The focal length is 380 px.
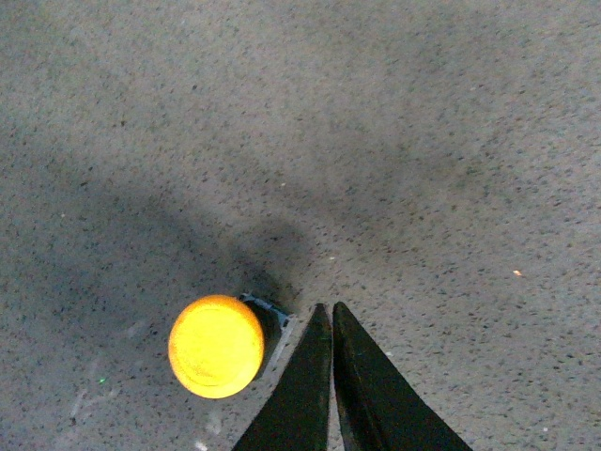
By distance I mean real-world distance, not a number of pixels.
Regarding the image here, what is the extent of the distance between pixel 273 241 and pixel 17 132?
0.646 feet

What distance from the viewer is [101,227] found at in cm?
23.1

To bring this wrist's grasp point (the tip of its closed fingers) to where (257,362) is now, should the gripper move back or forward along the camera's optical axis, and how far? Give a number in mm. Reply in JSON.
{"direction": "forward", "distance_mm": 29}

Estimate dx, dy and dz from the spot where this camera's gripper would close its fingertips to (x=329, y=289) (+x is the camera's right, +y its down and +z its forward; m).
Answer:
(0.007, 0.010, 0.102)

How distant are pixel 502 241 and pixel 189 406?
0.189 m

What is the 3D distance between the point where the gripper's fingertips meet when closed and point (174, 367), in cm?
6.5

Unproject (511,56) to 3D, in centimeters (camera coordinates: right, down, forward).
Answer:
(12.1, -10.0, 21.3)

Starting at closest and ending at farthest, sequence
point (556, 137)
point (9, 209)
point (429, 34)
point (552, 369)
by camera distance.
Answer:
1. point (552, 369)
2. point (556, 137)
3. point (429, 34)
4. point (9, 209)

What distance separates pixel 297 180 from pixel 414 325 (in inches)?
4.00

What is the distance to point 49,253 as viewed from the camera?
23.3 cm

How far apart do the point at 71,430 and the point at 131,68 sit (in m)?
0.227

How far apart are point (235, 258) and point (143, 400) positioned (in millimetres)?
94

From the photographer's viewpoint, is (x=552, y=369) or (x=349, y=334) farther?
(x=552, y=369)

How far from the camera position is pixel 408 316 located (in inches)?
7.63

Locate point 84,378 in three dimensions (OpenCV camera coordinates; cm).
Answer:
(-12.6, 8.6, 21.6)

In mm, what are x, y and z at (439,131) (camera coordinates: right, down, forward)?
(78, -56, 210)

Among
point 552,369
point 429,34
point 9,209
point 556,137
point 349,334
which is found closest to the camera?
point 349,334

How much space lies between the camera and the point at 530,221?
0.638ft

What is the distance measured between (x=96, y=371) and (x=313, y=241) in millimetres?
147

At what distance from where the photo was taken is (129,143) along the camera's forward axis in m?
0.239

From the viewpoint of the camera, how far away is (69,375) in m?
0.218

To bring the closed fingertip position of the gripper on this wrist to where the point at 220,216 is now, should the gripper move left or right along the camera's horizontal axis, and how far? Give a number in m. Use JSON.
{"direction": "left", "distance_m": 0.055}

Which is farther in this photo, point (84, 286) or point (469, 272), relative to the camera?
point (84, 286)

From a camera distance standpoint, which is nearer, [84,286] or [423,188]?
[423,188]

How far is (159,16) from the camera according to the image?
25.5 cm

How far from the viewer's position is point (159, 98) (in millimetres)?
242

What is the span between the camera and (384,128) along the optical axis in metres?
0.215
